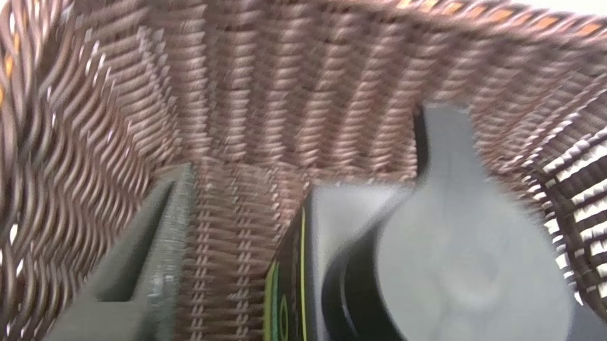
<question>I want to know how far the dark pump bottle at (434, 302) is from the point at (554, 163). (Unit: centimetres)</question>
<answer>22.7 centimetres</answer>
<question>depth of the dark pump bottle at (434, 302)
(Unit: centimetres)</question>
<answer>7.2 centimetres</answer>
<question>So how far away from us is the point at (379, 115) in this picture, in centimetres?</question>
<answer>22.1 centimetres</answer>
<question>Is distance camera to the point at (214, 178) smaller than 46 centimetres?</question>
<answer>Yes</answer>
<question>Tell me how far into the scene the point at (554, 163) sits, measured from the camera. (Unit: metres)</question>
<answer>0.257 metres</answer>
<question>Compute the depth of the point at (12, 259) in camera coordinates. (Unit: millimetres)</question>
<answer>118 millimetres</answer>
